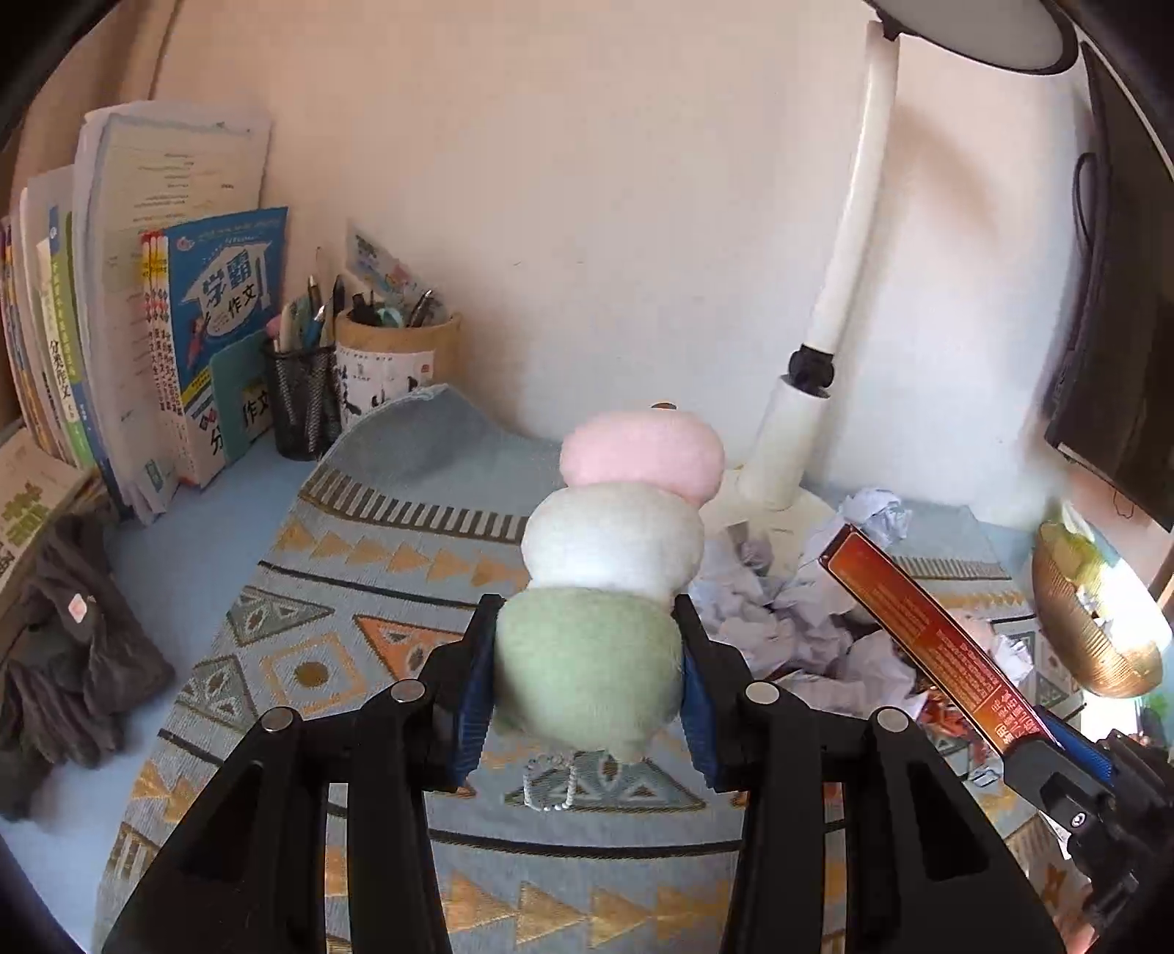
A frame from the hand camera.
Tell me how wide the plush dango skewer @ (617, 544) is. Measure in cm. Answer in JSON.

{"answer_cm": 4.3}

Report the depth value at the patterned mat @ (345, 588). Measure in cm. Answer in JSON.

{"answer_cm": 23.4}

